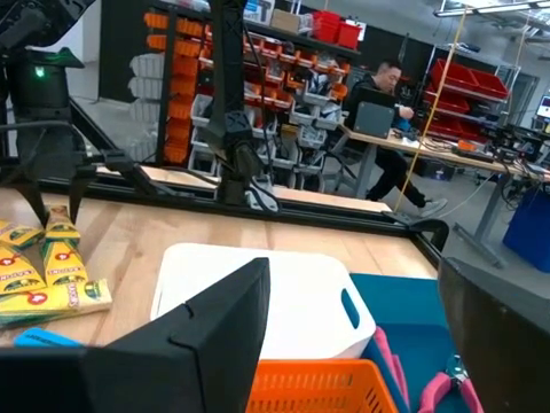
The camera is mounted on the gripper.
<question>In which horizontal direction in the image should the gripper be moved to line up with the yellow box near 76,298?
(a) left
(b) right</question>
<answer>a</answer>
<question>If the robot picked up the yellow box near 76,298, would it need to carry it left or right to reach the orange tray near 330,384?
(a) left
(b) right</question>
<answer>b</answer>
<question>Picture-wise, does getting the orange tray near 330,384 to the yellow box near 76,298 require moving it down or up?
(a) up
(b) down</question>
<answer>a</answer>
